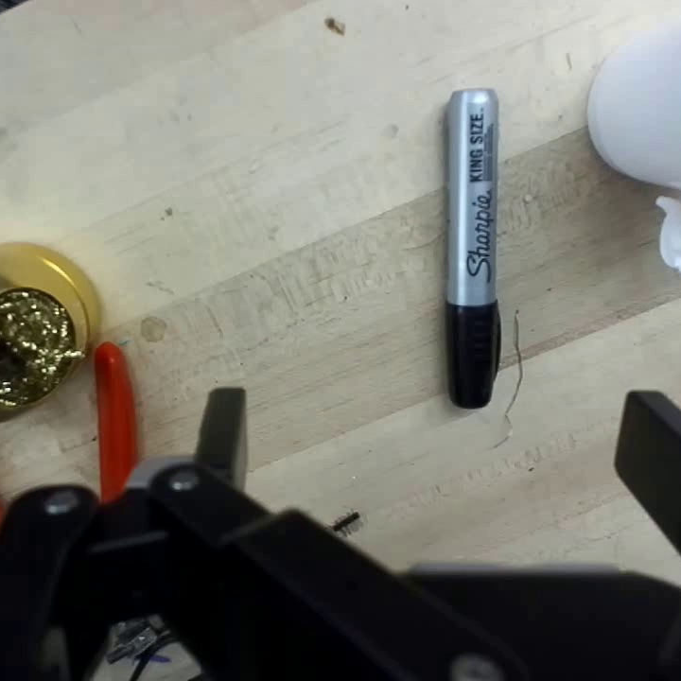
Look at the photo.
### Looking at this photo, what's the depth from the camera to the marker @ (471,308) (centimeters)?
30.6 cm.

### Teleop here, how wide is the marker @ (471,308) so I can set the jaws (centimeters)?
2.0 cm.

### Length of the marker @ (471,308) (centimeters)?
13.9 cm.

